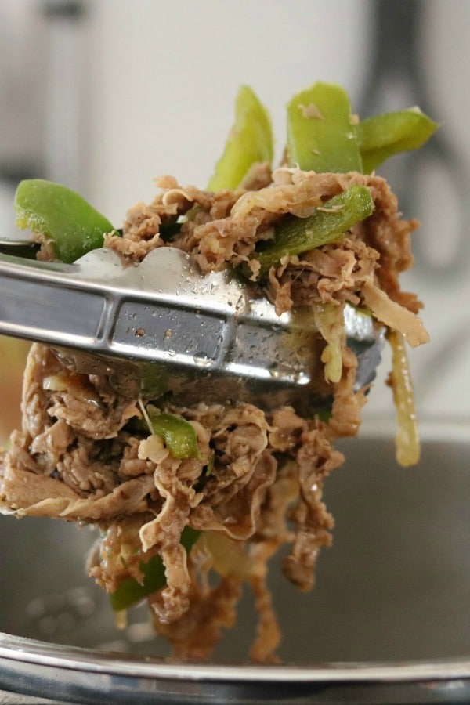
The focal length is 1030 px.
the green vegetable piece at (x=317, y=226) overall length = 42 mm
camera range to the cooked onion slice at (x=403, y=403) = 344 mm
